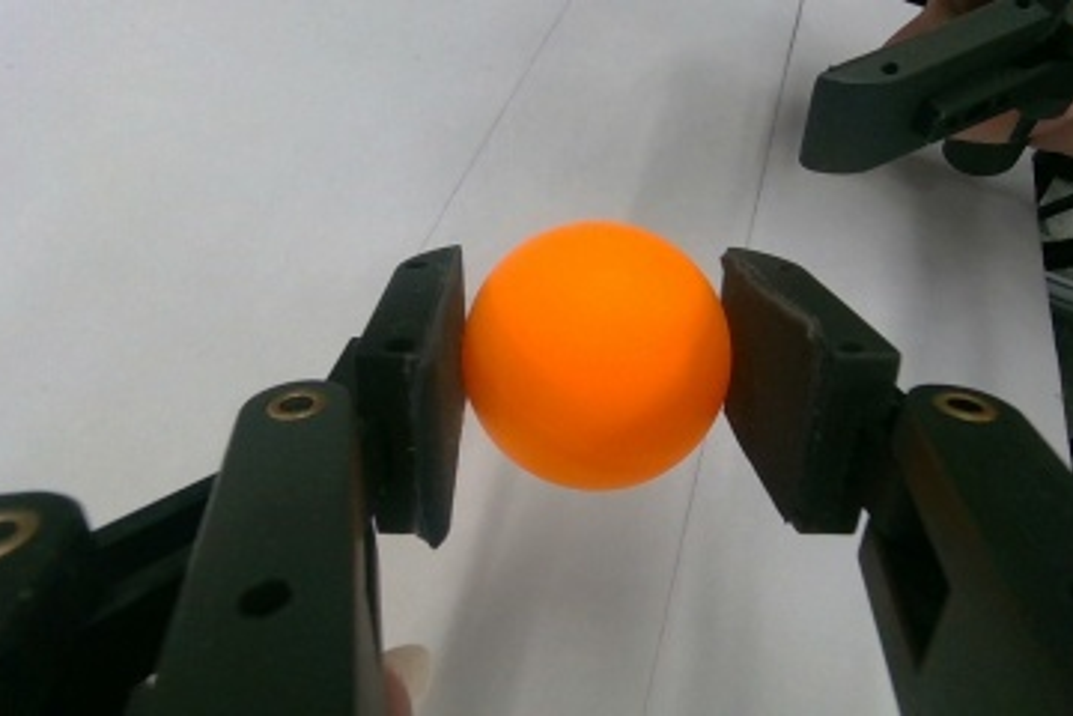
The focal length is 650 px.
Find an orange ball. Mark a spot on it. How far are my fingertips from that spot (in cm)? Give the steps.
Where the fingertips would meet: pixel (579, 330), depth ≈ 10.8 cm
Orange ball: pixel (597, 341), depth ≈ 7.8 cm
Ahead = object depth - fingertip depth = 7.8 - 10.8 = -3.0 cm
Right of the fingertips ≈ 0.1 cm
Down from the fingertips ≈ 0.3 cm
Total distance = √(ahead² + right² + down²) = √((-3.0)² + 0.1² + 0.3²) = 3.0 cm
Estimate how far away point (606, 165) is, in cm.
22.0
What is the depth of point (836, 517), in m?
0.083
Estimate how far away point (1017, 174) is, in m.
0.259
